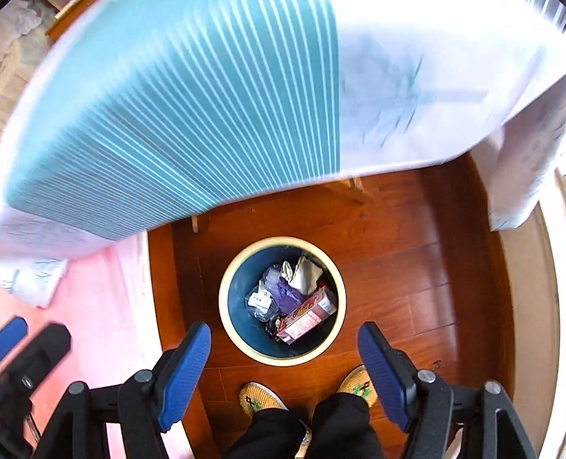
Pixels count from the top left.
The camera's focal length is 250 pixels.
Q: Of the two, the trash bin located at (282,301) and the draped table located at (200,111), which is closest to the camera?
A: the draped table
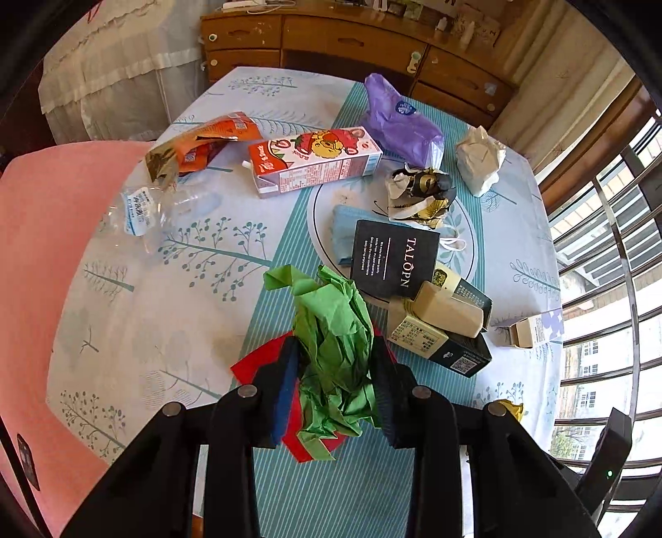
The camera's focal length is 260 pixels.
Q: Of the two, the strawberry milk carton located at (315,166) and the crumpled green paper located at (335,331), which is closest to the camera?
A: the crumpled green paper
